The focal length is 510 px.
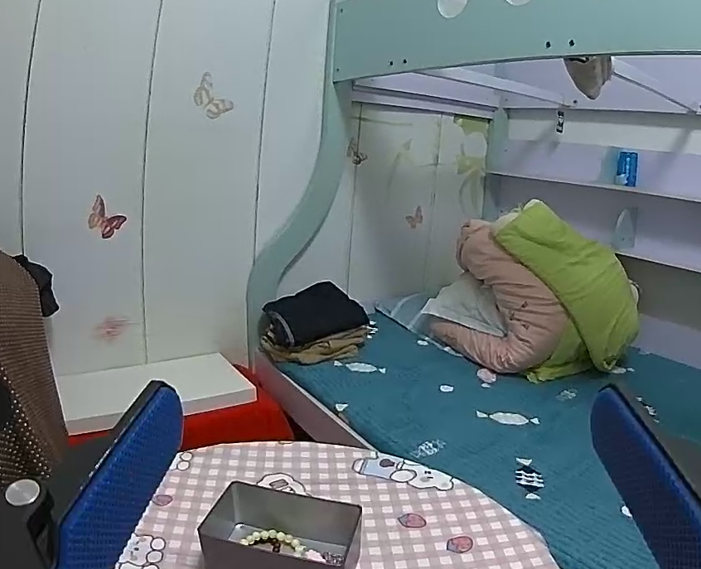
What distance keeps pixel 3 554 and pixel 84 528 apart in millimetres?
19

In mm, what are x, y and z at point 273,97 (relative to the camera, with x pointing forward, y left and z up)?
(1625, 266, 622)

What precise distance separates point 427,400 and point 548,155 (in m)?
1.232

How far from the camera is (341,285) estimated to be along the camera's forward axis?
1.957 meters

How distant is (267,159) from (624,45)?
3.898ft

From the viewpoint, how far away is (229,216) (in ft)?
5.423

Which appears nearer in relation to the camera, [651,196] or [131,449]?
[131,449]

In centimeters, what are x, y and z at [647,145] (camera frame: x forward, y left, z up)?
(164.2, -111.4, 50.9)

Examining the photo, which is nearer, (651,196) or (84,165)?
(84,165)

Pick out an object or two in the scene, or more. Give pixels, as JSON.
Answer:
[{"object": "pale bead bracelet", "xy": [273, 537]}]

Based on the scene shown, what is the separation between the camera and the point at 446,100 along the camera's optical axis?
1.980 metres

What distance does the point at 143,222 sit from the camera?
1.501 m

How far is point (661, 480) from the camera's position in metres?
0.082

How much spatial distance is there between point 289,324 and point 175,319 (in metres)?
0.395

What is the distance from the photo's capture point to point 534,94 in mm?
1748

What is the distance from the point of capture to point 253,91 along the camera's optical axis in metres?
1.583

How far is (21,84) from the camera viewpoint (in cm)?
117.7

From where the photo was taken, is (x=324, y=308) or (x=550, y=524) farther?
(x=324, y=308)
